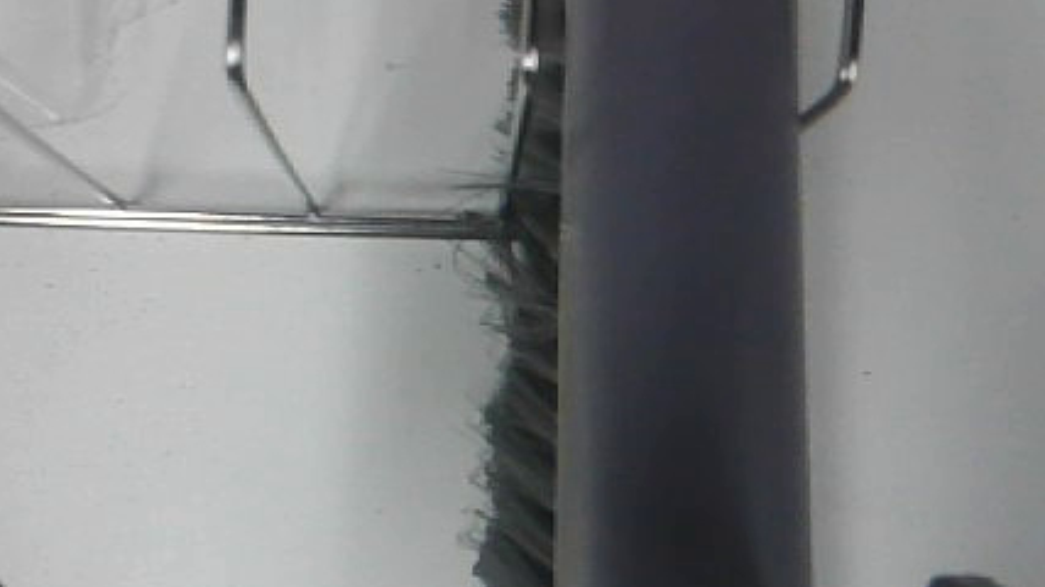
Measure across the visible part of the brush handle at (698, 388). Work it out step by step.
Actual span ~ 3.1 cm
Edge pixels: (561, 388), (803, 388)
Span in pixels = 803 - 561 = 242 px
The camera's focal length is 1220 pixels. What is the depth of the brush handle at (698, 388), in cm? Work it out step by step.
Depth = focal length * actual span / span in pixels = 1220 * 3.1 / 242 = 15.6 cm
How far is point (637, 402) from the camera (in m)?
0.153
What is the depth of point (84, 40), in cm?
25.6
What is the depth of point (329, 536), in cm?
25.7
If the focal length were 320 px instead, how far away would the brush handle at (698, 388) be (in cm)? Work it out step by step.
Depth = focal length * actual span / span in pixels = 320 * 3.1 / 242 = 4.1 cm
